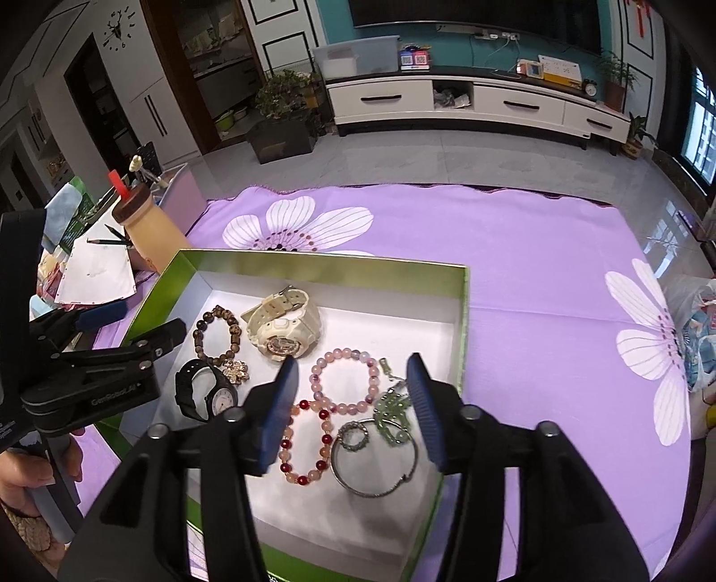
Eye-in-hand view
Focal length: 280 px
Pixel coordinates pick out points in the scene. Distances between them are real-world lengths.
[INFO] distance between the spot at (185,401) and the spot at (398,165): 131.4 cm
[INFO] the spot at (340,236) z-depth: 31.4 cm
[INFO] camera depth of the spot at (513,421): 16.4 cm
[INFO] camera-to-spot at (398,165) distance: 124.1 cm
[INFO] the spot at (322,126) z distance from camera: 158.6 cm
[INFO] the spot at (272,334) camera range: 20.1 cm
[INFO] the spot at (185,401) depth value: 20.7 cm
